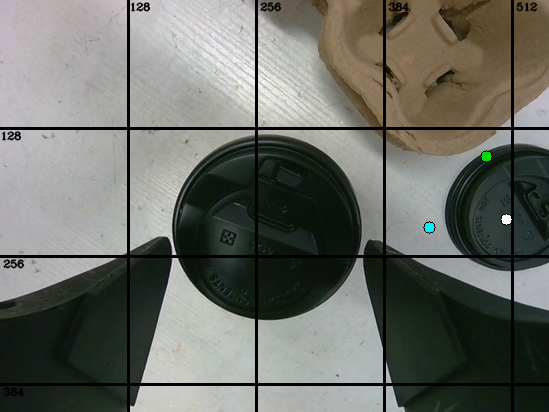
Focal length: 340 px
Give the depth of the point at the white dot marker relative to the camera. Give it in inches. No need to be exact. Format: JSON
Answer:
{"value_in": 9}
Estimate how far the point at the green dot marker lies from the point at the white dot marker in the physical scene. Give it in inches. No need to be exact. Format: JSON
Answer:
{"value_in": 2}
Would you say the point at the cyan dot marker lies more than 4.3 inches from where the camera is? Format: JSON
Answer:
{"value": true}
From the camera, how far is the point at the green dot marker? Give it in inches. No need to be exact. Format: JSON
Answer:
{"value_in": 9}
